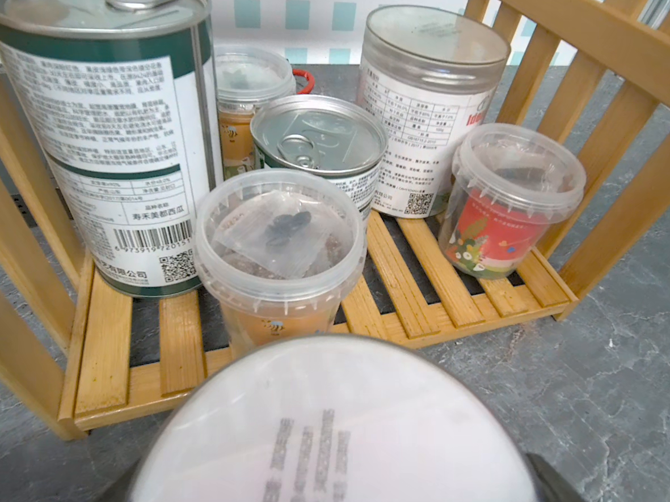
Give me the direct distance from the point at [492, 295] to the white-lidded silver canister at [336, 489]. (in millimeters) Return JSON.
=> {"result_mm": 190}
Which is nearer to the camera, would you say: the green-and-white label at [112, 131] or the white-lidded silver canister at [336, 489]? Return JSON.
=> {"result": "white-lidded silver canister"}
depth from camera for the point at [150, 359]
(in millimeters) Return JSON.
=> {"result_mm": 197}
